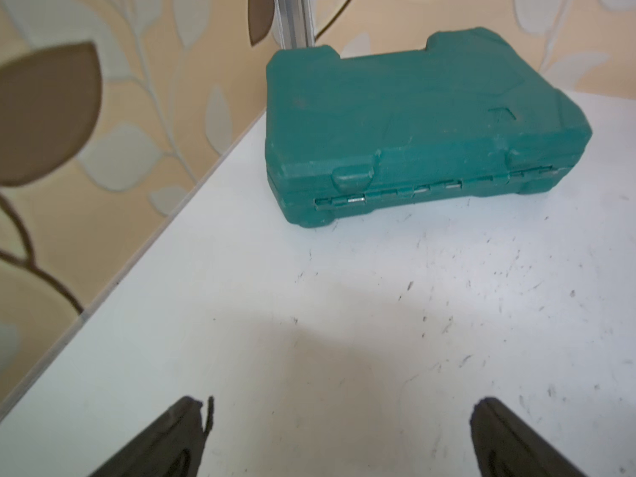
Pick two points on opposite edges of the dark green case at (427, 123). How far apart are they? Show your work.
Physical span ≈ 23.6 cm
Endpoints: (266, 142), (577, 106)
Span in the image = √((577 − 266)² + (142 − 106)²) = 313 px
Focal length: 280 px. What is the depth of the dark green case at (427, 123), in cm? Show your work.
Depth = focal length × physical span ÷ span in the image = 280 × 23.6 ÷ 313 = 21.1 cm
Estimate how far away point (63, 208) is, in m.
0.20
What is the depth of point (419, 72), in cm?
25.2
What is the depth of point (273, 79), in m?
0.26
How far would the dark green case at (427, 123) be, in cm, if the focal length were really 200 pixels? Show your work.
Depth = focal length × physical span ÷ span in the image = 200 × 23.6 ÷ 313 = 15.1 cm
